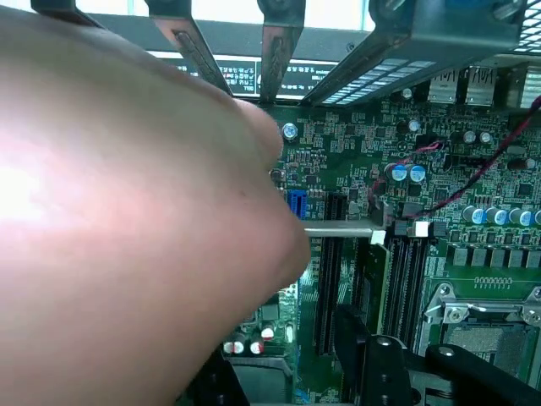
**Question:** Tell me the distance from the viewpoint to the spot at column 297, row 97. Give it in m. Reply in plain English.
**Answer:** It's 0.157 m away.

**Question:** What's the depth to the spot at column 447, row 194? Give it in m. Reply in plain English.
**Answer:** It's 0.177 m away.

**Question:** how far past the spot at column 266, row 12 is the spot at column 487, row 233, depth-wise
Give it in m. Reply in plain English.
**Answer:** By about 0.122 m.

